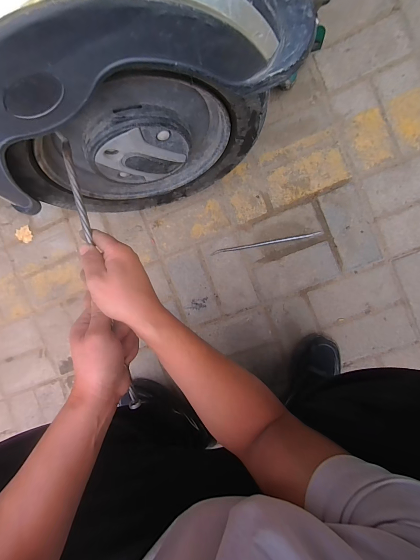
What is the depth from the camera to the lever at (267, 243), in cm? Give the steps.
Opposite edges: (212, 253), (323, 233)
Physical size parallel to the image plane ~ 27.2 cm
Apparent size = sqrt((323 - 212)**2 + (253 - 233)**2) = 113 px
Focal length ~ 260 px
Distance = focal length * physical size / apparent size = 260 * 27.2 / 113 = 62.6 cm
